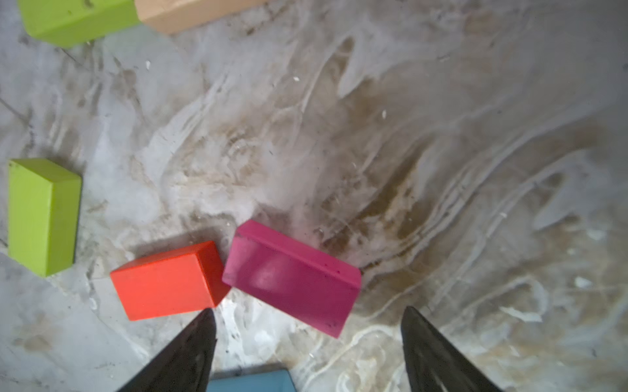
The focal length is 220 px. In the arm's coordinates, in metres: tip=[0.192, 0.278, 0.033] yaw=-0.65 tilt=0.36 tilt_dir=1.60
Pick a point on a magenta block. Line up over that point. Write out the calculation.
Magenta block: pixel (293, 276)
Spot straight below the gripper: (311, 317)
Error right in the picture ≈ -0.008 m
Error up in the picture ≈ 0.018 m
Picture right, in the arm's axes = (cos(yaw), sin(yaw)) = (cos(-0.65), sin(-0.65)) = (0.796, -0.605)
Picture up, in the arm's axes = (-sin(yaw), cos(yaw)) = (0.605, 0.796)
Move = error right × picture right + error up × picture up = -0.008 × (0.796, -0.605) + 0.018 × (0.605, 0.796) = (0.005, 0.019) m
Target = tip + move = (0.192, 0.278) + (0.005, 0.019) = (0.197, 0.297) m
Distance to move = √(0.005² + 0.019²) = 0.01965 m
Lined up already (within 0.02 m)? 0.01965 < 0.02, so yes
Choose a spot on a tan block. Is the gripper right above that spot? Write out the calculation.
Tan block: pixel (171, 17)
Spot straight below the gripper: (311, 317)
Error right in the picture ≈ -0.060 m
Error up in the picture ≈ 0.118 m
Picture right, in the arm's axes = (cos(yaw), sin(yaw)) = (cos(-0.65), sin(-0.65)) = (0.796, -0.605)
Picture up, in the arm's axes = (-sin(yaw), cos(yaw)) = (0.605, 0.796)
Move = error right × picture right + error up × picture up = -0.060 × (0.796, -0.605) + 0.118 × (0.605, 0.796) = (0.024, 0.130) m
Target = tip + move = (0.192, 0.278) + (0.024, 0.130) = (0.216, 0.408) m
Distance to move = √(0.024² + 0.130²) = 0.132 m
Lined up (within 0.02 m)? 0.132 ≥ 0.02, so no
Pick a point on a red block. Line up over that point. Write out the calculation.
Red block: pixel (166, 283)
Spot straight below the gripper: (311, 317)
Error right in the picture ≈ -0.077 m
Error up in the picture ≈ 0.004 m
Picture right, in the arm's axes = (cos(yaw), sin(yaw)) = (cos(-0.65), sin(-0.65)) = (0.796, -0.605)
Picture up, in the arm's axes = (-sin(yaw), cos(yaw)) = (0.605, 0.796)
Move = error right × picture right + error up × picture up = -0.077 × (0.796, -0.605) + 0.004 × (0.605, 0.796) = (-0.059, 0.050) m
Target = tip + move = (0.192, 0.278) + (-0.059, 0.050) = (0.133, 0.328) m
Distance to move = √((-0.059)² + 0.050²) = 0.077 m
Lined up already (within 0.02 m)? 0.077 ≥ 0.02, so no
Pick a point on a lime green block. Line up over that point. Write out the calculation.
Lime green block: pixel (62, 22)
Spot straight below the gripper: (311, 317)
Error right in the picture ≈ -0.110 m
Error up in the picture ≈ 0.118 m
Picture right, in the arm's axes = (cos(yaw), sin(yaw)) = (cos(-0.65), sin(-0.65)) = (0.796, -0.605)
Picture up, in the arm's axes = (-sin(yaw), cos(yaw)) = (0.605, 0.796)
Move = error right × picture right + error up × picture up = -0.110 × (0.796, -0.605) + 0.118 × (0.605, 0.796) = (-0.016, 0.160) m
Target = tip + move = (0.192, 0.278) + (-0.016, 0.160) = (0.176, 0.438) m
Distance to move = √((-0.016)² + 0.160²) = 0.161 m
Lined up already (within 0.02 m)? 0.161 ≥ 0.02, so no
